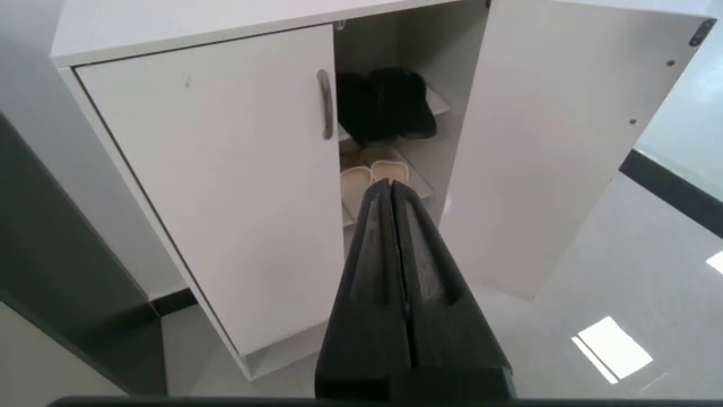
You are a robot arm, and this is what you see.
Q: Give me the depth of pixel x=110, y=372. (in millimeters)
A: About 587 millimeters
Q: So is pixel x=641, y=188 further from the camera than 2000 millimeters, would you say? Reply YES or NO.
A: NO
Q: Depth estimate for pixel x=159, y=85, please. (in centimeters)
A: About 35.8 centimeters
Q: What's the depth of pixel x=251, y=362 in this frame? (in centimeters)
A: About 85.7 centimeters
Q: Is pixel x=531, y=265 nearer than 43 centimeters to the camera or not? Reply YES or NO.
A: NO
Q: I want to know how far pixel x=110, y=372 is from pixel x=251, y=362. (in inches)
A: About 12.7 inches
